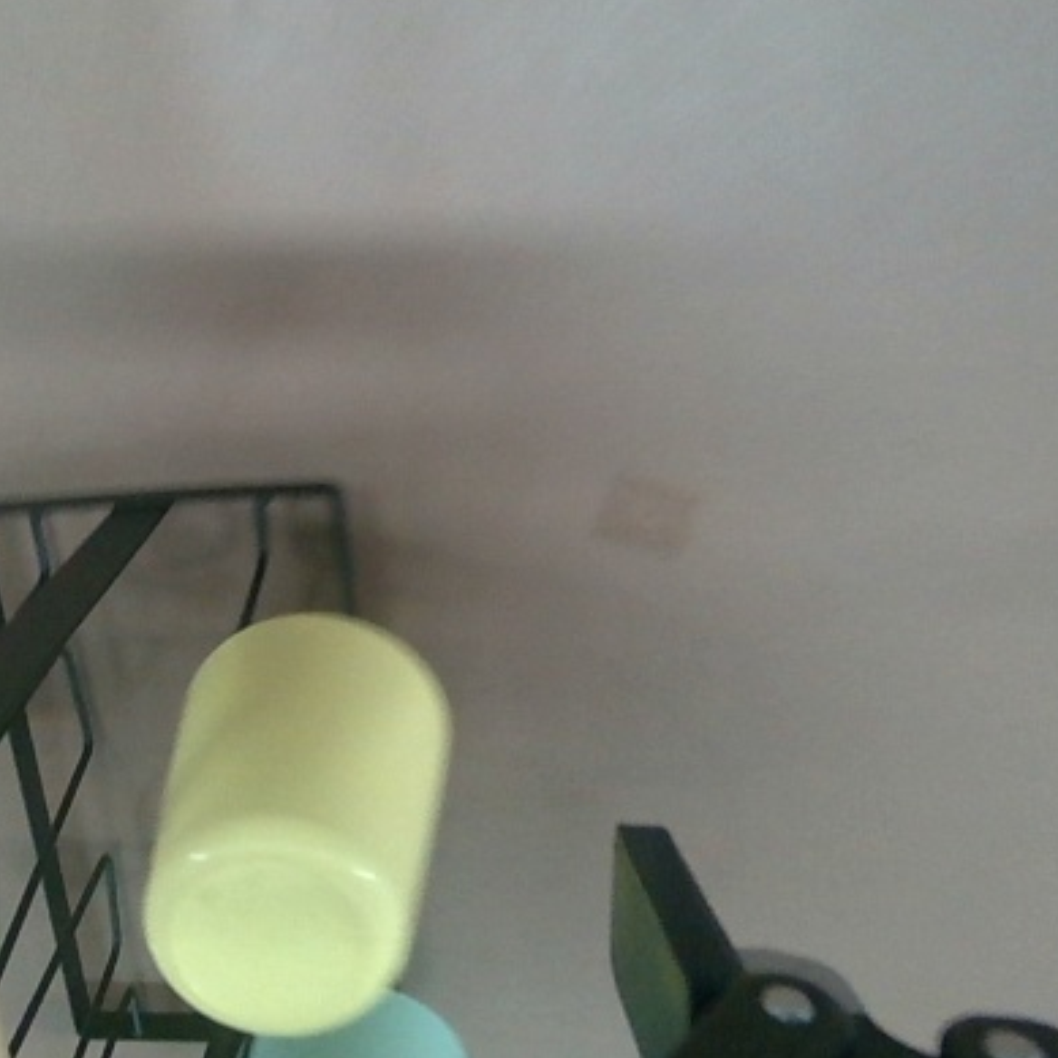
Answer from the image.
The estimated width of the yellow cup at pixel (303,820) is 5.9 cm.
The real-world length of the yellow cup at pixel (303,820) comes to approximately 9.2 cm.
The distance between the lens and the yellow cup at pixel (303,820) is 20.9 cm.
